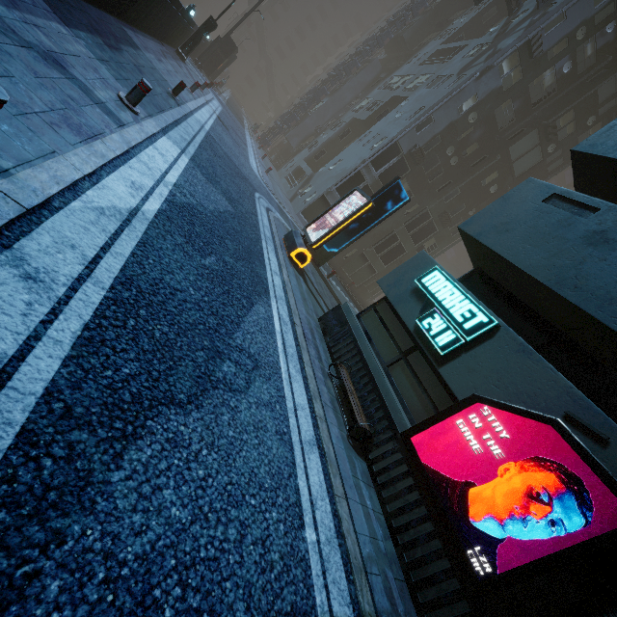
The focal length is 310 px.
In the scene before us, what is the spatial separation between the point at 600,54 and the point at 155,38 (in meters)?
29.1

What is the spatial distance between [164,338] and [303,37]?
296 feet

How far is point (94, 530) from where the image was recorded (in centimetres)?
176

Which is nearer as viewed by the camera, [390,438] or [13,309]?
[13,309]

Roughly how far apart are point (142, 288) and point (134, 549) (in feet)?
7.73

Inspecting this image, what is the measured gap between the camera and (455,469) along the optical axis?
482cm

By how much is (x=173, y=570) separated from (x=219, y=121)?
19921 millimetres

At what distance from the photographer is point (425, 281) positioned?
7.41 meters

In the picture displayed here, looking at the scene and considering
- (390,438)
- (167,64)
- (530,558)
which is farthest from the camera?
(167,64)

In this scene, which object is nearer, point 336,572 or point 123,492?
point 123,492

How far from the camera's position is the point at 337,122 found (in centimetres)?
3138

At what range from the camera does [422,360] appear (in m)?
6.73

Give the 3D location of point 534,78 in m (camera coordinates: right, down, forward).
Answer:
(14.97, -15.22, 20.42)

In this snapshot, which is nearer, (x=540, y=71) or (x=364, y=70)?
(x=540, y=71)

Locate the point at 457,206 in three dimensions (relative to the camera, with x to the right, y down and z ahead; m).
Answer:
(12.01, -8.20, 24.88)

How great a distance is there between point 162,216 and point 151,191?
0.57m

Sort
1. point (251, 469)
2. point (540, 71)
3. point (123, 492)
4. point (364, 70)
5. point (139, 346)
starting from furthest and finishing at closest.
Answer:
point (364, 70), point (540, 71), point (251, 469), point (139, 346), point (123, 492)

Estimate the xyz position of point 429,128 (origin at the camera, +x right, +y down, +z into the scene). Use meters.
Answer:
(8.25, -12.27, 21.05)

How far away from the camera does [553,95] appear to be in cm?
2270

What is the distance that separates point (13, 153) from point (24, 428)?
2.71m

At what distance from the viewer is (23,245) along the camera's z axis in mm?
2479

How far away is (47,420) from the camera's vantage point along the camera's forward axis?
74.0 inches

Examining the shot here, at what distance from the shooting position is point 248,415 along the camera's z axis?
3.61m
